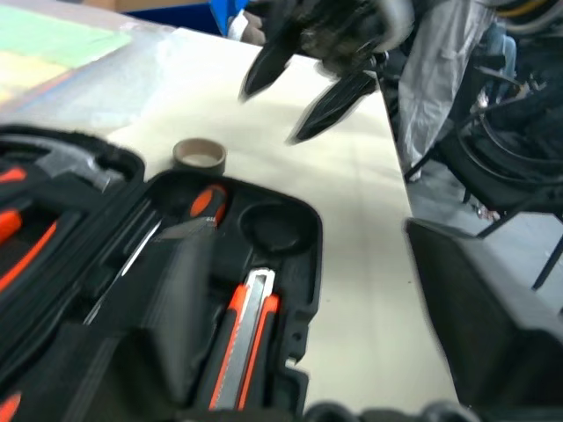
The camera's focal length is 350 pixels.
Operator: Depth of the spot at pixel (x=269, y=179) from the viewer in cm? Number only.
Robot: 33.5
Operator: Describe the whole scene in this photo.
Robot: A pale tabletop holds an open black tool case with orange and black tools in it, and a roll of tape sits just beyond the case. Dark gripper parts reach in from the edges of the view. In the background on the right there are dark chairs and a grey floor.
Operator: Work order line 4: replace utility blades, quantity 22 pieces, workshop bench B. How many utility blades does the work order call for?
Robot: The work order calls for 22 pieces.
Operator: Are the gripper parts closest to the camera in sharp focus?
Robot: No, the dark parts closest to the camera look blurry.
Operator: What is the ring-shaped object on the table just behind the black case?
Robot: It looks like a roll of tape.
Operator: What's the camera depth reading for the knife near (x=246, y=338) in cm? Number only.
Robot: 19.1
